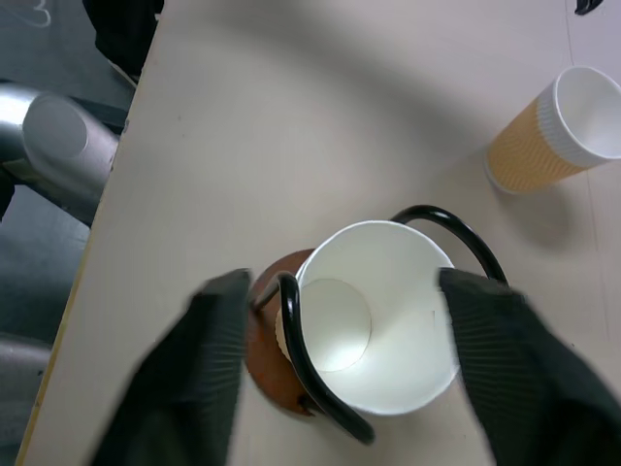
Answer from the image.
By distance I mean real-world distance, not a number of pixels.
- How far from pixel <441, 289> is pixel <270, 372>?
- ~158 millimeters.
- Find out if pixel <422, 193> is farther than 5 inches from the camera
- Yes.
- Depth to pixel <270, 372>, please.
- ~232 millimeters.
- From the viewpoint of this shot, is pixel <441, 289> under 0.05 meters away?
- No.
